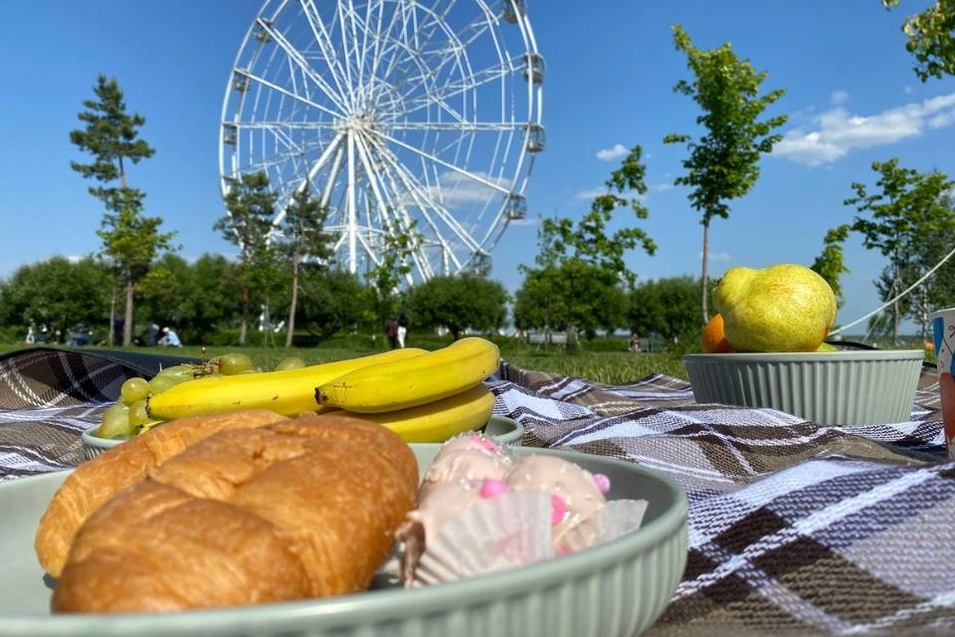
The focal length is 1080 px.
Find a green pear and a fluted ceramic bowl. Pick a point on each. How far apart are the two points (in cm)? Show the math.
Green pear: pixel (775, 309), depth: about 77.1 cm
Fluted ceramic bowl: pixel (813, 383), depth: about 77.4 cm
Difference in the image plane: about 6.0 cm
Depth difference = 77.4 - 77.1 = 0.3 cm
Total distance = sqrt(difference in the image plane^2 + depth difference^2) = sqrt(6.0^2 + 0.3^2) = 6.0 cm
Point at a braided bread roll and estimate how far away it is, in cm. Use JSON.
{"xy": [247, 520], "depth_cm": 35.1}
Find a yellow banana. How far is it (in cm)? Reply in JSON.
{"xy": [262, 389], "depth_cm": 56.9}
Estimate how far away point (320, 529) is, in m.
0.358
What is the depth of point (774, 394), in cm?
78.7
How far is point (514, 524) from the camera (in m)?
0.360
